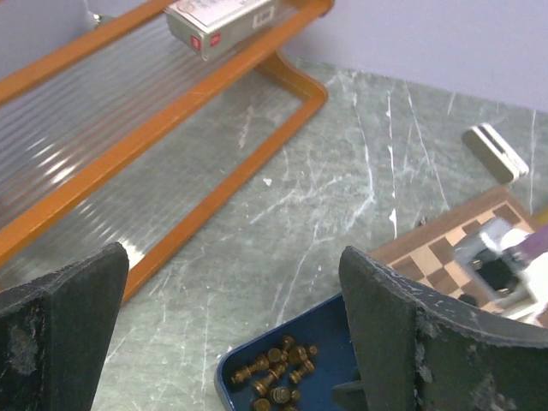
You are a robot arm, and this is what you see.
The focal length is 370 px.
Between the surface at column 169, row 26 and the surface at column 330, row 33, the object deeper in the scene is the surface at column 330, row 33.
The surface at column 271, row 81 and the surface at column 154, row 349 differ in depth, and the closer of them is the surface at column 154, row 349.
Seen from the camera, of the surface at column 354, row 224 and the surface at column 376, row 296 the further one is the surface at column 354, row 224.
Along the camera's viewing axis, the surface at column 461, row 93 is 26.7 in out.
The estimated distance from the surface at column 354, row 224 to the surface at column 169, row 26 is 12.8 in.
